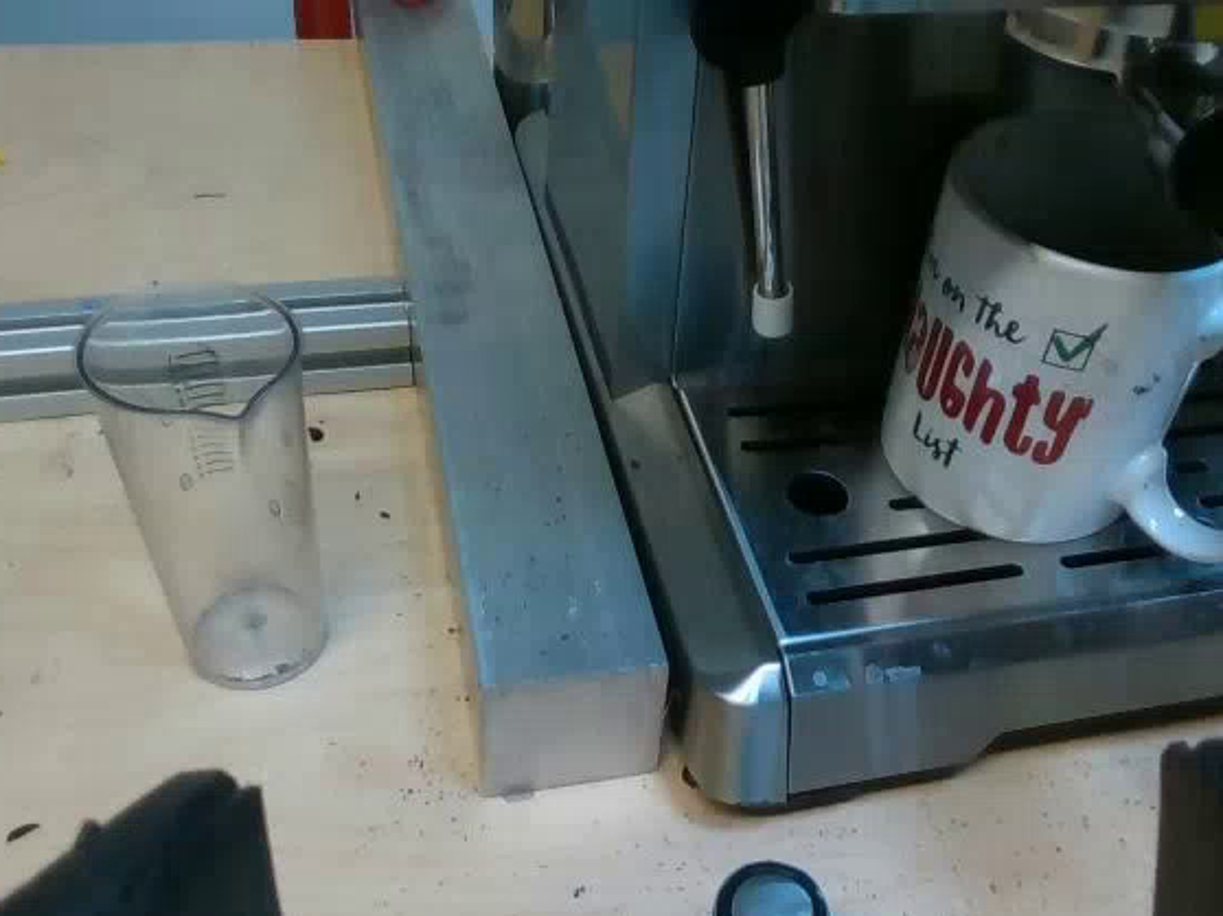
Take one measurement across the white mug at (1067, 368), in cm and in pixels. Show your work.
Physical size ≈ 12.8 cm
Endpoints: (943, 186), (1200, 563)
Size in the image = √((1200 - 943)² + (563 - 186)²) = 456 px
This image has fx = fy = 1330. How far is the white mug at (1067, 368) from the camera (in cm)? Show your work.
Depth = focal length · physical size / size in the image = 1330 · 12.8 / 456 = 37.3 cm
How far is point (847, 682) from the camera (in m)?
0.350
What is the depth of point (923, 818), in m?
0.385
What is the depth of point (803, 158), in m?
0.380
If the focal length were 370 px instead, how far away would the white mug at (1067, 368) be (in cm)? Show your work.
Depth = focal length · physical size / size in the image = 370 · 12.8 / 456 = 10.4 cm
